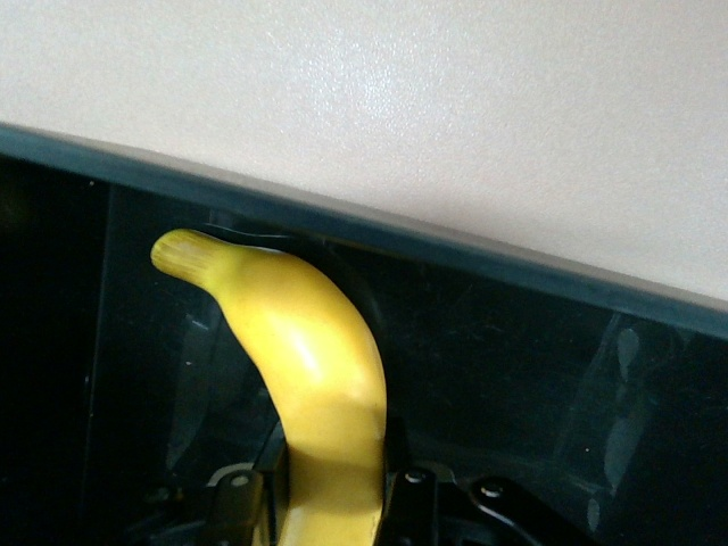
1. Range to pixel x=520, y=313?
approximately 17.2 centimeters
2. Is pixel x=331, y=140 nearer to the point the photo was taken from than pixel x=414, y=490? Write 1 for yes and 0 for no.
0
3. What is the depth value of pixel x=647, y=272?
approximately 16.8 centimeters
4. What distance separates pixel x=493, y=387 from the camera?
approximately 18.1 centimeters
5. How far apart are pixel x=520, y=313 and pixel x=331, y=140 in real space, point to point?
approximately 9.7 centimeters
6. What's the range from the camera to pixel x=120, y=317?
approximately 17.9 centimeters
